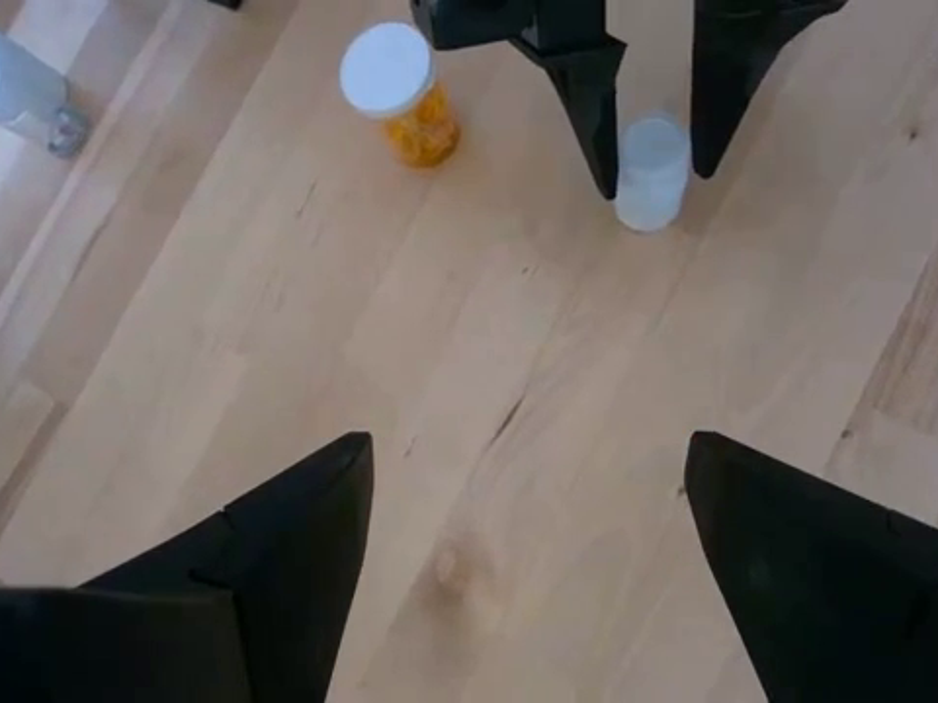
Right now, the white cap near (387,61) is 246 mm from the gripper tips.
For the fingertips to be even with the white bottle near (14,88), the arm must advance 310 mm.
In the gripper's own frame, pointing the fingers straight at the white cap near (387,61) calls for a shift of 49 mm to the left and 85 mm up.
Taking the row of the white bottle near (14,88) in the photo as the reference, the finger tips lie below it.
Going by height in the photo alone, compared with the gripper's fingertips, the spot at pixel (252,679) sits lower.
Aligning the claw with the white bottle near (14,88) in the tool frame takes 284 mm to the left and 79 mm up.
